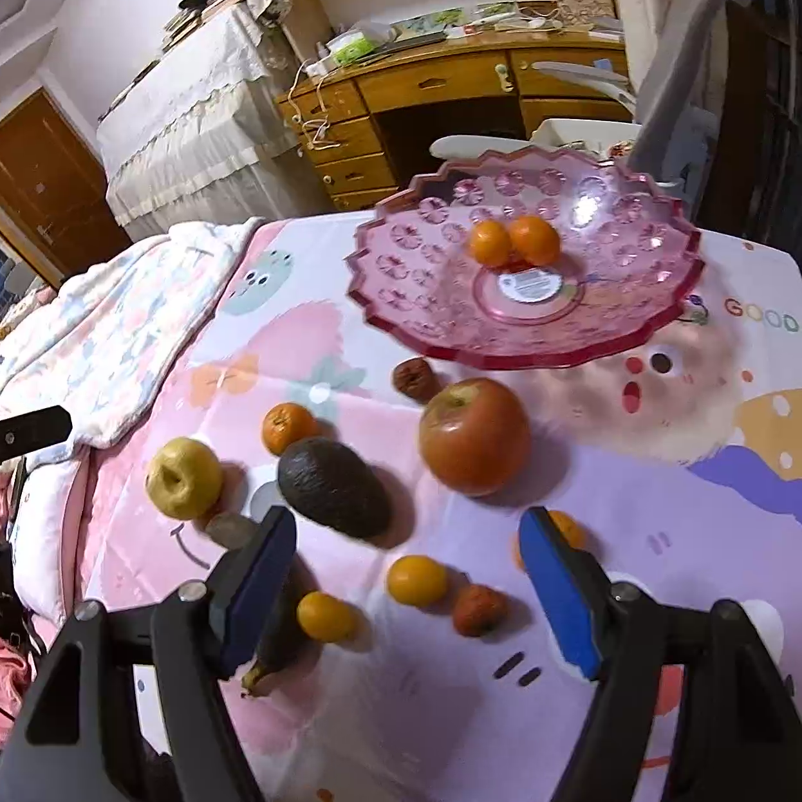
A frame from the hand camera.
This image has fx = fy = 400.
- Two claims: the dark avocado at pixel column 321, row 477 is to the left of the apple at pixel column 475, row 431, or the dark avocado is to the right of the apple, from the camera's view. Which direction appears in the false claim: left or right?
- Right.
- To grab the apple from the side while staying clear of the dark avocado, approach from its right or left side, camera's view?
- Right.
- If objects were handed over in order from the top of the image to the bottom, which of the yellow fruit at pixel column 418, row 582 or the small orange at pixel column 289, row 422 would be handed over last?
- The yellow fruit.
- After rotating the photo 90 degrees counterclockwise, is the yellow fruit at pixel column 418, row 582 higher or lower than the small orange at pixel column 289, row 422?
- Higher.
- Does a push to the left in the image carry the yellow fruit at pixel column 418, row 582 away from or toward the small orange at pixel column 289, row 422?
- Toward.
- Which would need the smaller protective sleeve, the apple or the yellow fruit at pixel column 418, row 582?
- The yellow fruit.
